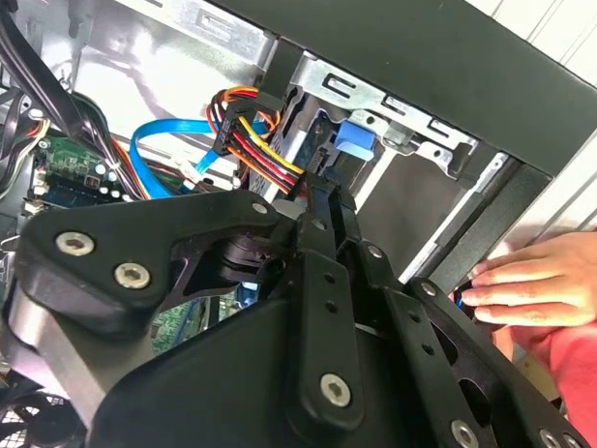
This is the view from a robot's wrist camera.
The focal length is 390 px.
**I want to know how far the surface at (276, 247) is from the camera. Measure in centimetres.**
about 11.4 cm

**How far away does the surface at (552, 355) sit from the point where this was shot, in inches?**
about 25.1 in

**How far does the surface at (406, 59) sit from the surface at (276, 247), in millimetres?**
about 80 mm

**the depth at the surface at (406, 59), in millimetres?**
about 132 mm

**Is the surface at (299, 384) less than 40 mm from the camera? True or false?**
false

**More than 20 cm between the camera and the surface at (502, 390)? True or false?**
false

